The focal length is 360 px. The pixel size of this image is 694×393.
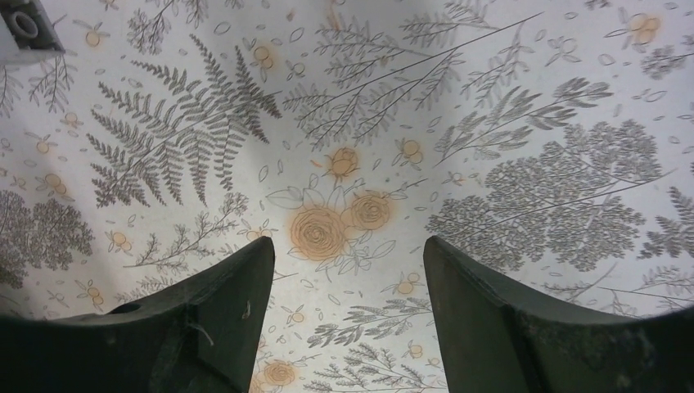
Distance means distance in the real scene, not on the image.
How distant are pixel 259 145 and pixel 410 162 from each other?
0.331 ft

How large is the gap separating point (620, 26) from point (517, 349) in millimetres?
219

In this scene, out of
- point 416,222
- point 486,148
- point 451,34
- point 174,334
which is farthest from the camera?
point 416,222

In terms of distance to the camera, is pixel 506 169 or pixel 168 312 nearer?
pixel 168 312

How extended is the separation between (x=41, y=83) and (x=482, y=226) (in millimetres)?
310

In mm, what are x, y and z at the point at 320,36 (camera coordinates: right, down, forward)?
(-18, -97, 209)

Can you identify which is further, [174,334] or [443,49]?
[443,49]

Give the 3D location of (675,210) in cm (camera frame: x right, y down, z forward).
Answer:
(21.6, 0.6, 23.3)

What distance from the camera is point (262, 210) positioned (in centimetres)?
25.2

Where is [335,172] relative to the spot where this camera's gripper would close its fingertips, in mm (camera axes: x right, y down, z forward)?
(-9, -37, 89)

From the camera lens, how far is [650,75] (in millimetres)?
205

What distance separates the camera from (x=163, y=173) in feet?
0.81

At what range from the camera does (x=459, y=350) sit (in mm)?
101

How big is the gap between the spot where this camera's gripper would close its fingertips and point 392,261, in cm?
11.8

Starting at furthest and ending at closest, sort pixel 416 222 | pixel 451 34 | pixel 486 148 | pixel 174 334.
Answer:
1. pixel 416 222
2. pixel 486 148
3. pixel 451 34
4. pixel 174 334

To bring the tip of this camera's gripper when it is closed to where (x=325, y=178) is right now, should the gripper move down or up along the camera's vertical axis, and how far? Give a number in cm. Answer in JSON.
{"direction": "up", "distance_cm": 3.3}

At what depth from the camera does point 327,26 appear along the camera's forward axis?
0.21m

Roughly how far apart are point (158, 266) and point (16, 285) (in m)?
0.13

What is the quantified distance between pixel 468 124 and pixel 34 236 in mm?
332

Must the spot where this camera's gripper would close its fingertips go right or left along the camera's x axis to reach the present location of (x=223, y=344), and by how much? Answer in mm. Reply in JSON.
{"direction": "left", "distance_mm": 32}

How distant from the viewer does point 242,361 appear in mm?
106

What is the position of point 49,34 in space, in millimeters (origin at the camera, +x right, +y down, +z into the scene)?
(-186, -102, 216)

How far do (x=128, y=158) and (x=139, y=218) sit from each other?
4.5 centimetres

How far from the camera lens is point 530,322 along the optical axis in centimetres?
6.1

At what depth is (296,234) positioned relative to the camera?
0.26m

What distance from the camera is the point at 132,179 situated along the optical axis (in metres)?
0.25

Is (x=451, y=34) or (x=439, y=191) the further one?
(x=439, y=191)
